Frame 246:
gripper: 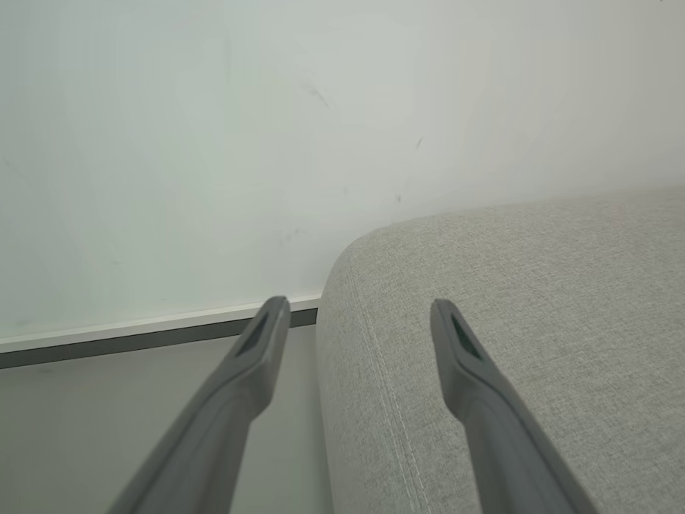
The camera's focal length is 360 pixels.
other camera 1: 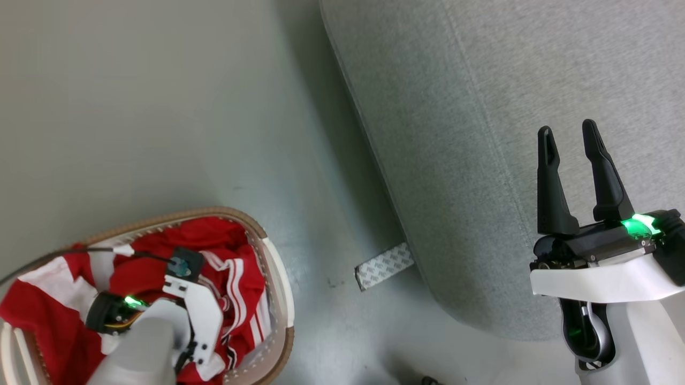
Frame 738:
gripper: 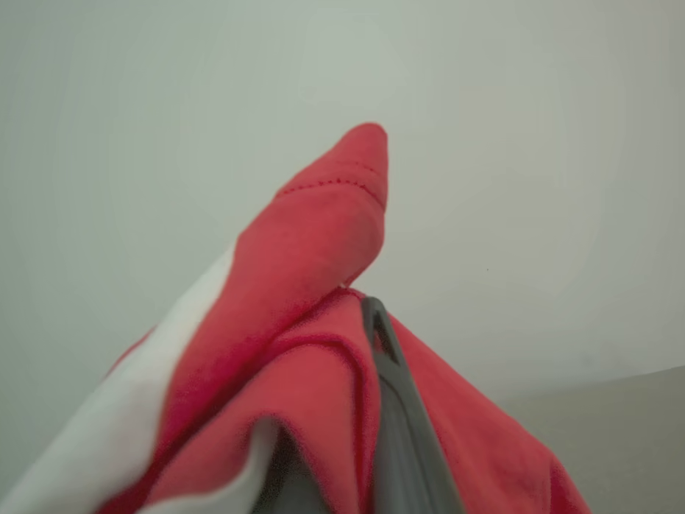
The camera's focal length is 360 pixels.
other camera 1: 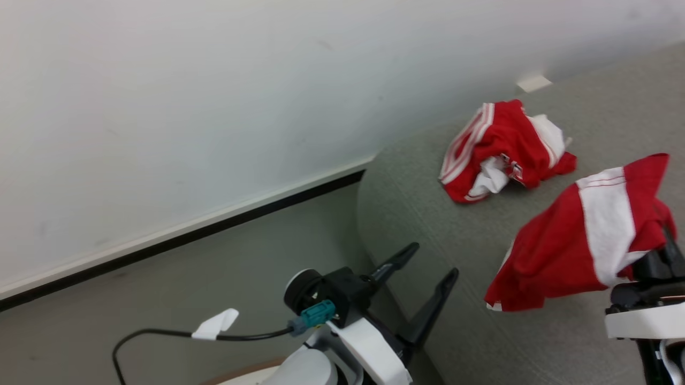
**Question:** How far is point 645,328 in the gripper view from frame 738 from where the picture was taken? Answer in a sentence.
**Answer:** It's roughly 81.9 centimetres from the lens.

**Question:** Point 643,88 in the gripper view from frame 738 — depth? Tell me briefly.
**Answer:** 73.6 centimetres, roughly.

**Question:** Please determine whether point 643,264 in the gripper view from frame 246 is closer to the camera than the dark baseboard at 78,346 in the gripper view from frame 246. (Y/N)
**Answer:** Y

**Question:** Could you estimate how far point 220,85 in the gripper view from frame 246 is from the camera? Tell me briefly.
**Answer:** Around 49.8 centimetres.

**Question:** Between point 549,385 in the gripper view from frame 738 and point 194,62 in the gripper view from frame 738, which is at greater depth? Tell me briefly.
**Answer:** point 549,385 in the gripper view from frame 738

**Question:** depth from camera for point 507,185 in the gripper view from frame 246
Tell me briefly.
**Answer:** Roughly 63.8 centimetres.

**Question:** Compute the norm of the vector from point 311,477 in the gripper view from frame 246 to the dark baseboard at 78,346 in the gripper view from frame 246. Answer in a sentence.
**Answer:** I get 51.3 centimetres.

